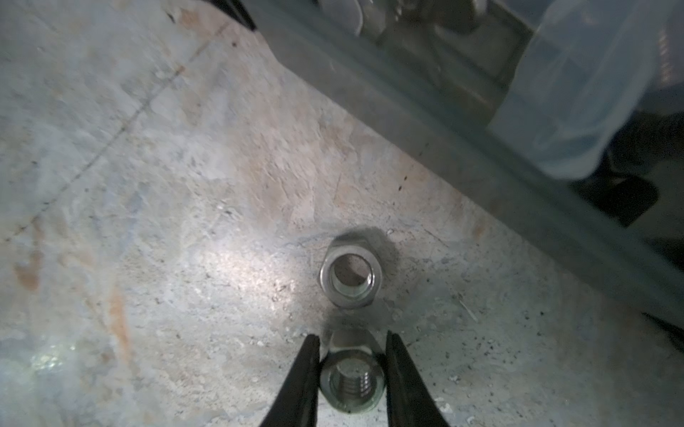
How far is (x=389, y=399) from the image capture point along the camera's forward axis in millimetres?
63

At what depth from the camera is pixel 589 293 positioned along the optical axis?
0.336 feet

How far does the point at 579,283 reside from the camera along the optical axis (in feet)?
0.34

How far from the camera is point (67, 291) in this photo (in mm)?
104

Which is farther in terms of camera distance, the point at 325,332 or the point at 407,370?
the point at 325,332

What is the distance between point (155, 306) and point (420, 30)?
0.15 m

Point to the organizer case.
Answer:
[426, 111]

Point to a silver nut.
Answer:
(351, 383)

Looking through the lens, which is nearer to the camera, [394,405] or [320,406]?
[394,405]

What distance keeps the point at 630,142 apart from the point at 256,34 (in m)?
0.14

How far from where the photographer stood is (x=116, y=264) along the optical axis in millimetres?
103

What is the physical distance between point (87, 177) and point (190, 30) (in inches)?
2.80

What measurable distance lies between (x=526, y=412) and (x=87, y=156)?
0.21m

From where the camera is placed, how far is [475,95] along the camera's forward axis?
0.303 feet

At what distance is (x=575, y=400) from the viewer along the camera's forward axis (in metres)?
0.11

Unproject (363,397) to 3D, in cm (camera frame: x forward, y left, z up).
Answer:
(8.6, -0.4, -6.3)

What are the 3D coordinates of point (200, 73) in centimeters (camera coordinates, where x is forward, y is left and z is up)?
(9.7, 6.1, 5.1)

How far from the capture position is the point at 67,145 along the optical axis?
0.10 metres

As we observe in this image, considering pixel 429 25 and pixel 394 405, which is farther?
pixel 429 25
